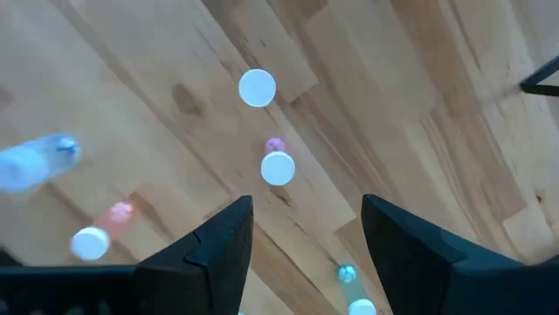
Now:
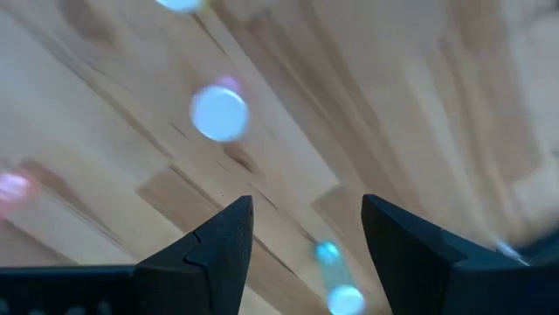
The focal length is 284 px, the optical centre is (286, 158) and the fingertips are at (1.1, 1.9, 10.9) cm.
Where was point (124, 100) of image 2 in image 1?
[204, 153]
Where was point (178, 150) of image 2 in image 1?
[237, 188]
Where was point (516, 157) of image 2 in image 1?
[502, 200]
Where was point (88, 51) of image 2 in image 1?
[185, 121]
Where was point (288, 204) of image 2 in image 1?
[317, 232]
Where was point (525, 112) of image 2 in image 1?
[504, 165]
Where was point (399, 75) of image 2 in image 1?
[400, 135]
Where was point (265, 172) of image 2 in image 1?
[300, 207]
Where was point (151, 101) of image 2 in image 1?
[223, 154]
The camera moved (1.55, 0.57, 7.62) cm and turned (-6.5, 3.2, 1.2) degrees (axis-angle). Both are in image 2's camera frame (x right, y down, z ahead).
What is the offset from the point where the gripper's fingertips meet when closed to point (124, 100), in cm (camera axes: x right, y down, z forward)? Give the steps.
Match in image 1: (204, 153)
Lens distortion: small
Corrected for the turn = (204, 153) rotated by (6.5, -3.2, -1.2) degrees = (185, 122)
Shift in x = 185 - 124 = 61 px
Pixels from centre = 185 - 286 = -101 px
Depth = (focal length * move right - pixels from centre * move ahead) / shift = (284 * 1.55 - (-101) * 7.62) / 61 = (440.2 - (-769.62)) / 61 = 1209.82 / 61 = 19.8 cm
Right of the camera = (x - centre x) * depth / focal length = (124 - 286) * 19.8 / 284 = -11.3 cm
Down from the camera = (y - centre y) * depth / focal length = (100 - 158) * 19.8 / 284 = -4.0 cm
From the fingertips = (right, down, depth) - fingertips = (-11.3, -4.0, 19.8) - (1.1, 1.9, 10.9) = (-12.4, -5.9, 8.9) cm
Between the fingers? no
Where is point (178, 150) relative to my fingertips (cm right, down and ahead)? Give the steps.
Match in image 1: (237, 188)
Lens distortion: small
Corrected for the turn = (237, 188) rotated by (6.5, -3.2, -1.2) degrees = (221, 157)
Shift in x = 221 - 178 = 43 px
Pixels from centre = 221 - 286 = -65 px
Depth = (focal length * move right - pixels from centre * move ahead) / shift = (284 * 1.55 - (-65) * 7.62) / 43 = (440.2 - (-495.3)) / 43 = 935.5 / 43 = 21.8 cm
Right of the camera = (x - centre x) * depth / focal length = (178 - 286) * 21.8 / 284 = -8.3 cm
Down from the camera = (y - centre y) * depth / focal length = (150 - 158) * 21.8 / 284 = -0.6 cm
From the fingertips = (right, down, depth) - fingertips = (-8.3, -0.6, 21.8) - (1.1, 1.9, 10.9) = (-9.4, -2.5, 10.9) cm
Between the fingers? no
